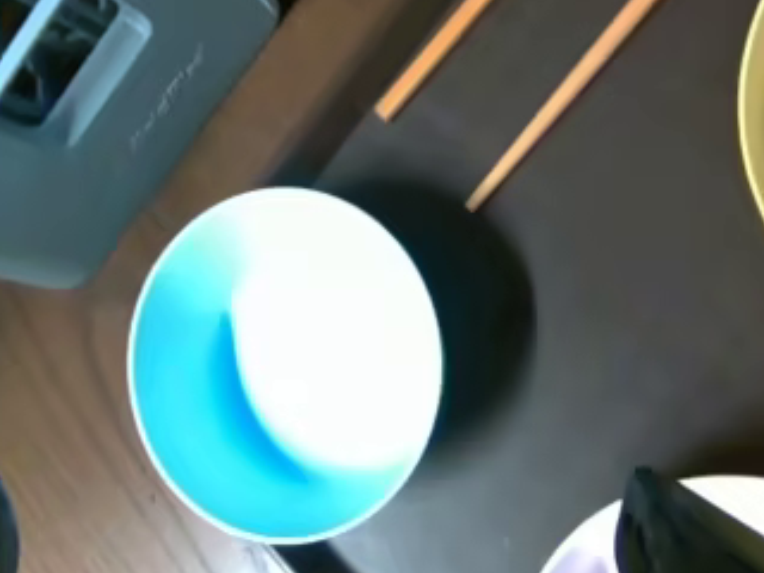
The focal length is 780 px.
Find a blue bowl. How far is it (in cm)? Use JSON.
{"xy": [285, 342], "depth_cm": 30.9}
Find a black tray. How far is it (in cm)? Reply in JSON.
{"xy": [650, 352], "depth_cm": 25.5}
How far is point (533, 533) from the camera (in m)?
0.264
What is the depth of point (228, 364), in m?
0.316
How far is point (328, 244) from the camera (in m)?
0.290
